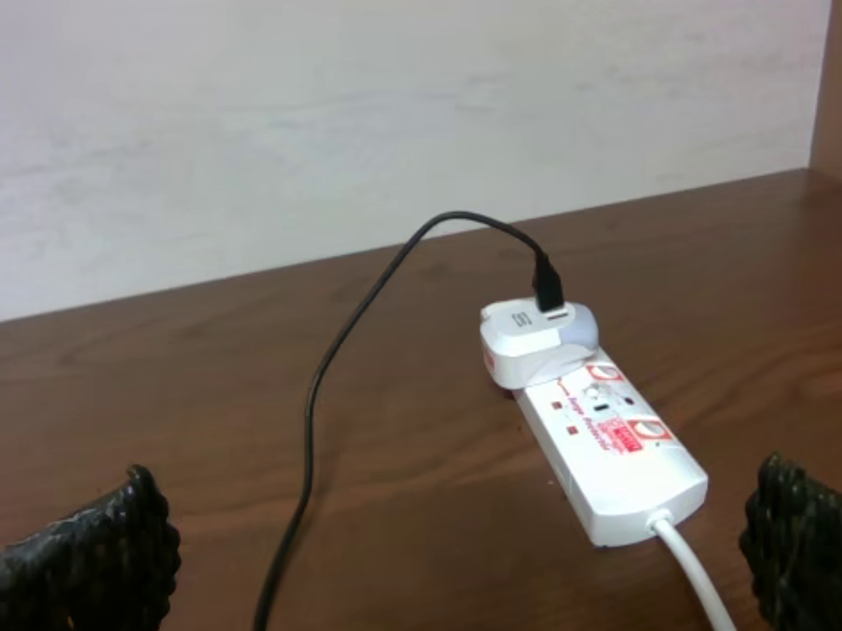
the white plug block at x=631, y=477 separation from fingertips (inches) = 8.3
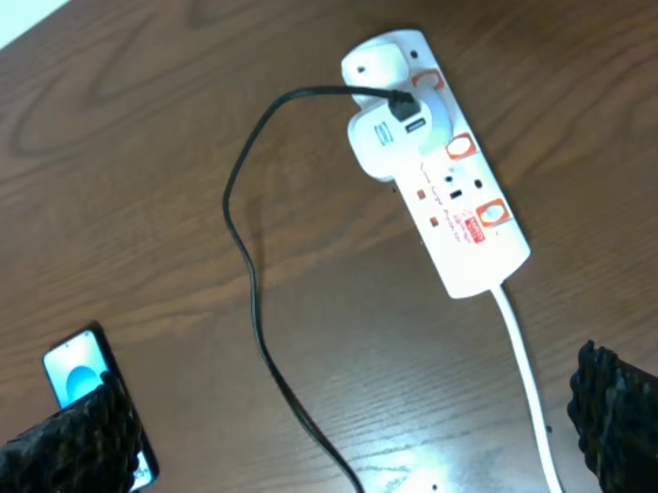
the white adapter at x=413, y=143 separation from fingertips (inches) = 9.1
